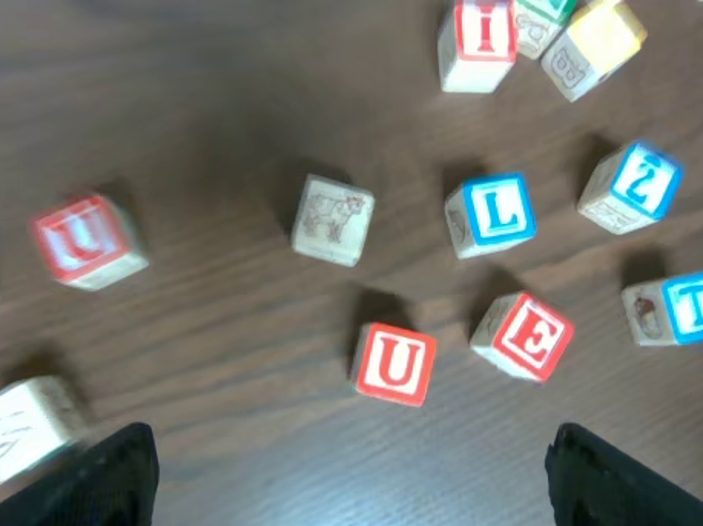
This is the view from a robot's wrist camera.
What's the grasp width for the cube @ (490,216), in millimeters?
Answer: 38 mm
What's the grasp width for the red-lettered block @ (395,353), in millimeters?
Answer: 33 mm
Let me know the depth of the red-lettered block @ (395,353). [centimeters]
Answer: 21.6 cm
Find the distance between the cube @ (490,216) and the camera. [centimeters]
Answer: 23.0 cm
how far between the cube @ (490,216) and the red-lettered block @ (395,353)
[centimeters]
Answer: 7.7 cm
